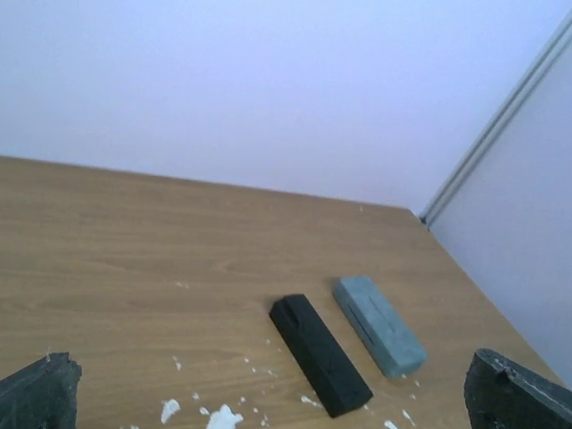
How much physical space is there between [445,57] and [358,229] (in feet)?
1.190

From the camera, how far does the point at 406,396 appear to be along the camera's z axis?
0.546 metres

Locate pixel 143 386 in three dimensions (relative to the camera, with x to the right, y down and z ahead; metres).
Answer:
(-0.147, 0.178, 0.410)

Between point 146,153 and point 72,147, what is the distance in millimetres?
114

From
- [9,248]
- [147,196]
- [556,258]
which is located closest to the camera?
[9,248]

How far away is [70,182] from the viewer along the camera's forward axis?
61.3 centimetres

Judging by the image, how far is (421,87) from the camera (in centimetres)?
80.7

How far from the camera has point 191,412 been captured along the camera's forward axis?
16.11 inches

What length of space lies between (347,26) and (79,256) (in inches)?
20.88

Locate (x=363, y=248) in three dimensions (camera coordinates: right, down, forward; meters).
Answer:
(0.150, 0.067, 0.807)

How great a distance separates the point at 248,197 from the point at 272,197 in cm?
5.8

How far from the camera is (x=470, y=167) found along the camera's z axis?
983 millimetres

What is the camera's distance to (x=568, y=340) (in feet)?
2.535

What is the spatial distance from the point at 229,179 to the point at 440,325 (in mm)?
461

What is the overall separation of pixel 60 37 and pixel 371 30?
47.0cm

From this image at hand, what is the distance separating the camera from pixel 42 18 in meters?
0.511

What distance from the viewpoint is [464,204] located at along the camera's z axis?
99.9cm

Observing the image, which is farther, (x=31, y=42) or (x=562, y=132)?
(x=562, y=132)

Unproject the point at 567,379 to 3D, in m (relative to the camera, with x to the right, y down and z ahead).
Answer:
(0.523, 0.307, 0.767)

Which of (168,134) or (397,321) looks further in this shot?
(168,134)

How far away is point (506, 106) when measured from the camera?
0.912 metres

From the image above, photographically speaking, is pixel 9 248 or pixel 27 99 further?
pixel 27 99

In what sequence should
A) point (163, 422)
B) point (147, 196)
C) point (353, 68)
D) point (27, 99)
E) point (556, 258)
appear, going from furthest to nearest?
point (556, 258)
point (353, 68)
point (147, 196)
point (27, 99)
point (163, 422)
